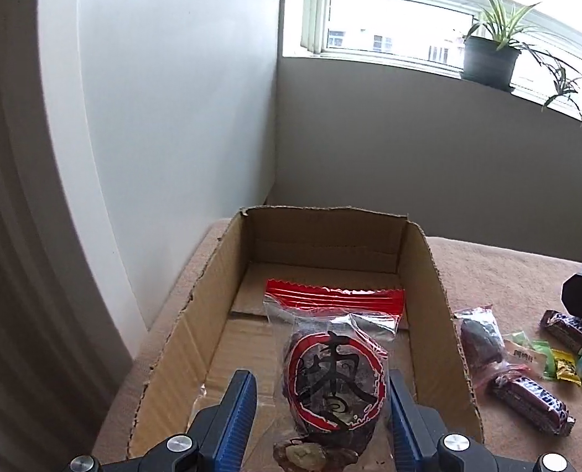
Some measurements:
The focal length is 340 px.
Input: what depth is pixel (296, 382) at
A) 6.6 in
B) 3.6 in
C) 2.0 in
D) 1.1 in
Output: B
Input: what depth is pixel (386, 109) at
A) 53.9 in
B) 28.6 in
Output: B
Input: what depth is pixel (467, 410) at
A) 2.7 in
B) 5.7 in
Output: B
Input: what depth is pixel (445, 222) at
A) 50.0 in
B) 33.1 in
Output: B
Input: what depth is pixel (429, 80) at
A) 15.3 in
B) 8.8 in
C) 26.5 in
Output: C
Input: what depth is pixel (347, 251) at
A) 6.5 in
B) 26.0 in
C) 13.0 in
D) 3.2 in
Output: C
